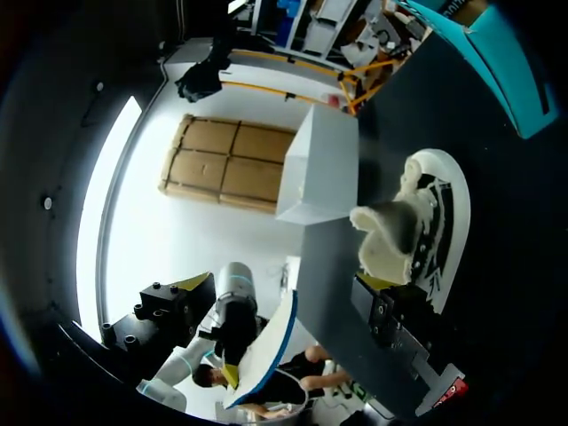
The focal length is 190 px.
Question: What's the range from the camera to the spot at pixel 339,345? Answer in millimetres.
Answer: 345 mm

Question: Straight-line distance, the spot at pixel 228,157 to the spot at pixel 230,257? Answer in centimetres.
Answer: 85.5 cm

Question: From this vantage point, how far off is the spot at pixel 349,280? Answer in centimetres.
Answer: 39.6 cm

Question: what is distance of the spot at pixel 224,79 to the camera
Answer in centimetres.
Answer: 175.0 cm

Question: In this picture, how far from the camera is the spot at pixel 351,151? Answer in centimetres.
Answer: 45.6 cm

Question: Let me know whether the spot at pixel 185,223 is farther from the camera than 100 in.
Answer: no

